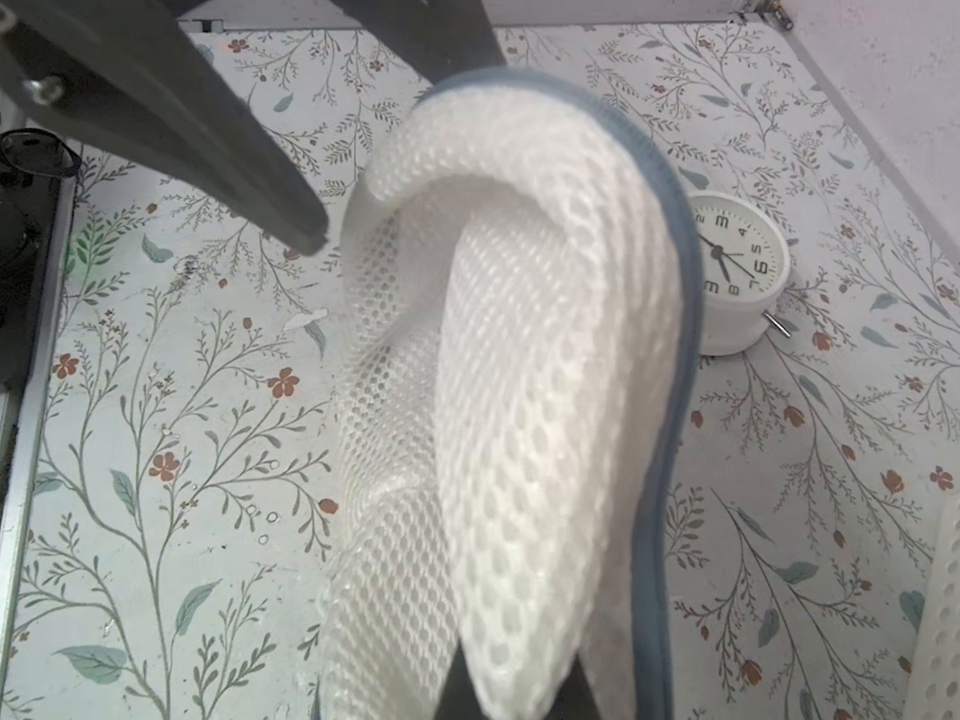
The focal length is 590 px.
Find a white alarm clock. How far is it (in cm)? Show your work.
Pixel: (746, 253)
Opposite edges: (737, 197), (749, 346)
Size in pixels = √((749 - 737)² + (346 - 197)²) = 149 px
Physical size ≈ 10.9 cm
Distance = focal length × physical size / size in pixels = 590 × 10.9 / 149 = 43.2 cm
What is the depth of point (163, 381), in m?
0.369
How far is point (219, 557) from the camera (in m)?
0.323
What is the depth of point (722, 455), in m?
0.401
